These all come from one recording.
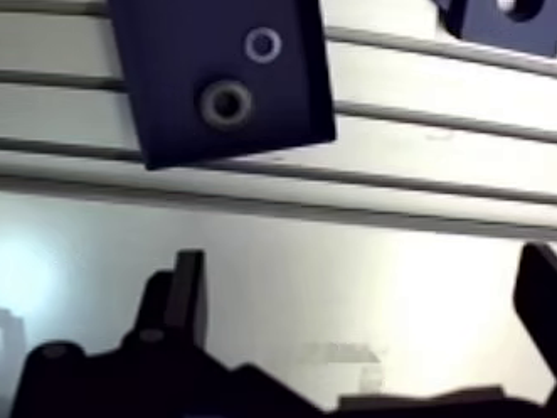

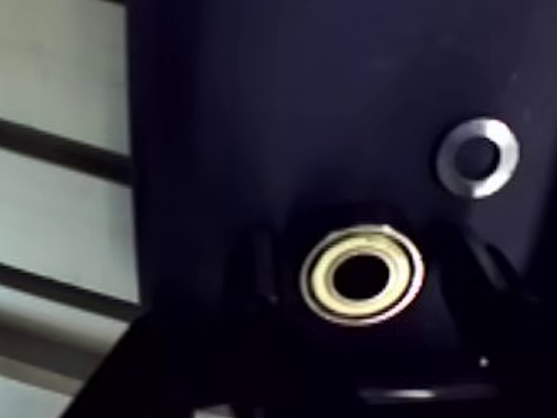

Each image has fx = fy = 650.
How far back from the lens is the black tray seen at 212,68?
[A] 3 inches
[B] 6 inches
[B] 6 inches
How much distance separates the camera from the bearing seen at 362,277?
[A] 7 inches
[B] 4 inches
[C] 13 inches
[A] 7 inches
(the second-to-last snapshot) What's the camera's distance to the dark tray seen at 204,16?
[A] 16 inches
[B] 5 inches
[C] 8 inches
[A] 16 inches
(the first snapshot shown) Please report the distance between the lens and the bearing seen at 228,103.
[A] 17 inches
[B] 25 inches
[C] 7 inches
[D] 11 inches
[A] 17 inches
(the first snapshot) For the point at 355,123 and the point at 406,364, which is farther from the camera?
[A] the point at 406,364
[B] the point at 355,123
[A] the point at 406,364
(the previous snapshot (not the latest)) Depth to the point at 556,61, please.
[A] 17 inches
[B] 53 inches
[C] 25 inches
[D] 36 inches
[A] 17 inches
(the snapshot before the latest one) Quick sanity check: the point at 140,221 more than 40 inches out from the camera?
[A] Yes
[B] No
[B] No
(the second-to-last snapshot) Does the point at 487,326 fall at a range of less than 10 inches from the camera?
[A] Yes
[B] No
[B] No
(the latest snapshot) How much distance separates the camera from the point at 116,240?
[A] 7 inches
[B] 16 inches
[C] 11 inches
[A] 7 inches
